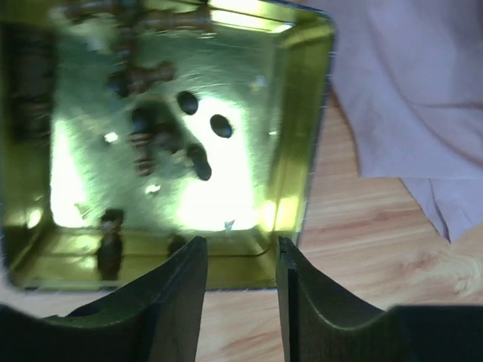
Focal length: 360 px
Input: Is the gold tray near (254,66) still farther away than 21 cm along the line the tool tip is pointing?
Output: no
